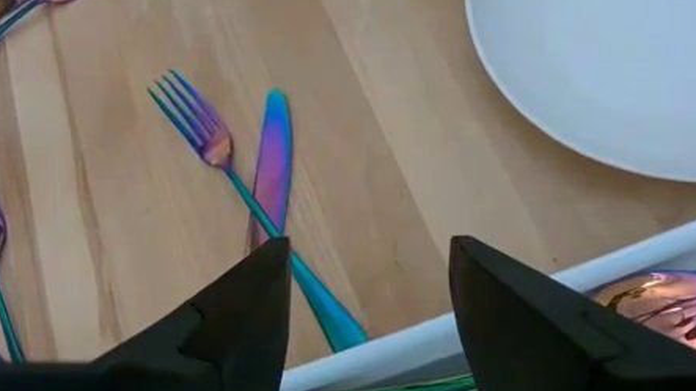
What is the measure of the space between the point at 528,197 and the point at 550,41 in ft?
0.265

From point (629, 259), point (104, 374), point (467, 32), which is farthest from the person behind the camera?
point (467, 32)

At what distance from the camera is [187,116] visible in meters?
0.315

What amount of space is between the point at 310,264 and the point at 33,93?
0.823 feet

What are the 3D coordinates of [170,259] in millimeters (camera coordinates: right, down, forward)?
(-105, 38, 298)

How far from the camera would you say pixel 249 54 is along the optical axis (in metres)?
0.312

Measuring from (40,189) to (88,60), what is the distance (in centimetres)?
9.6

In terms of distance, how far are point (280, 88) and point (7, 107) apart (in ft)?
0.724

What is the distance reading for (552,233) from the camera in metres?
0.246

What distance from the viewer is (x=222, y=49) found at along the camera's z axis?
319mm

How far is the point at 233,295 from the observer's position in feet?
0.247

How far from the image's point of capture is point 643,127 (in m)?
0.239

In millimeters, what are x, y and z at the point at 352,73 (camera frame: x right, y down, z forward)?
(2, -71, 291)

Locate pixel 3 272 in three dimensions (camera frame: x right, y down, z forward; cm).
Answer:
(-23.0, 5.1, 33.0)

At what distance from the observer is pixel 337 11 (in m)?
0.302

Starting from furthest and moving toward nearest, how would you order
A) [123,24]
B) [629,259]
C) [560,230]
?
[123,24]
[560,230]
[629,259]

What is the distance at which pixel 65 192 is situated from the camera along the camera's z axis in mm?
330

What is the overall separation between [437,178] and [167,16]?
0.217 metres

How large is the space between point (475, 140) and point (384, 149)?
0.048 m

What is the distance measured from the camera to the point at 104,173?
1.062 ft

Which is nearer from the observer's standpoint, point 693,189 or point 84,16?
point 693,189

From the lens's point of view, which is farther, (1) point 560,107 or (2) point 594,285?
(1) point 560,107

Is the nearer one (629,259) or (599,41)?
(629,259)
